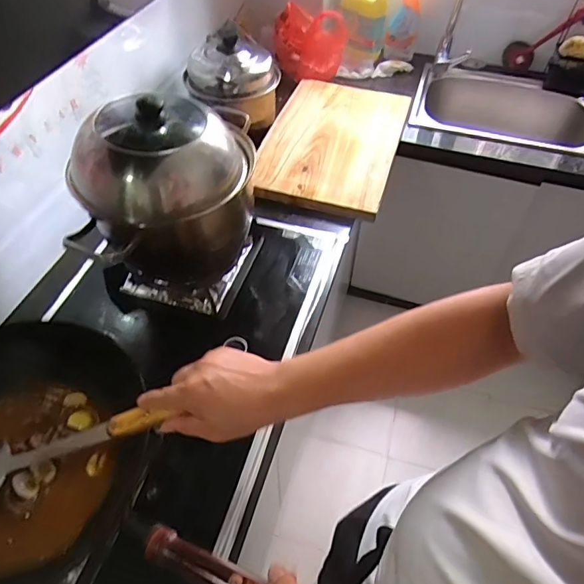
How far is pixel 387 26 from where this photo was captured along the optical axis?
4.528ft

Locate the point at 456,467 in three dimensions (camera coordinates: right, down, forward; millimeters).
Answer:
(143, 153, 405)

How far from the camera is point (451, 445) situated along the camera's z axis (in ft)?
4.894

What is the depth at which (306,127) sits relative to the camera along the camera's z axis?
118.3 cm

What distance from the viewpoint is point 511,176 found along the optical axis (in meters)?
1.241

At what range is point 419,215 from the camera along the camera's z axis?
1.494 meters

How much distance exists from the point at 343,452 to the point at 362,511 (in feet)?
2.141

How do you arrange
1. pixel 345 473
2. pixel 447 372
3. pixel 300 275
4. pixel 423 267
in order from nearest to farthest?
pixel 447 372, pixel 300 275, pixel 345 473, pixel 423 267

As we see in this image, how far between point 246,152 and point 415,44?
105.8 centimetres

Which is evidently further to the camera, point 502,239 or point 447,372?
point 502,239

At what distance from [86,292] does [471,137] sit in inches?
41.67

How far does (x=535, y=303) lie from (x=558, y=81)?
1368 millimetres

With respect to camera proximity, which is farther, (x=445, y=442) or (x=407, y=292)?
(x=407, y=292)

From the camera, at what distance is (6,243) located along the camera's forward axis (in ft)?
2.759

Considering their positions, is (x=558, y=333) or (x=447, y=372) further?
(x=447, y=372)

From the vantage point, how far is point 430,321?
447 mm

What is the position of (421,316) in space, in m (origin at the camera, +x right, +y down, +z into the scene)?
(0.126, 0.023, 0.449)

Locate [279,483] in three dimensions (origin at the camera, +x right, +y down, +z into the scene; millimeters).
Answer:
(-34, 551, 1359)

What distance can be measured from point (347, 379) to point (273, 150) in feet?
2.699

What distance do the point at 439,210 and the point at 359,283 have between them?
48.6 cm

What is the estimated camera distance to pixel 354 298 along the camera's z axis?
1.894m

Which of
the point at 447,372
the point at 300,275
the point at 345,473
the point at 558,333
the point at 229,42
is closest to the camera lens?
the point at 558,333

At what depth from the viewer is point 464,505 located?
13.31 inches
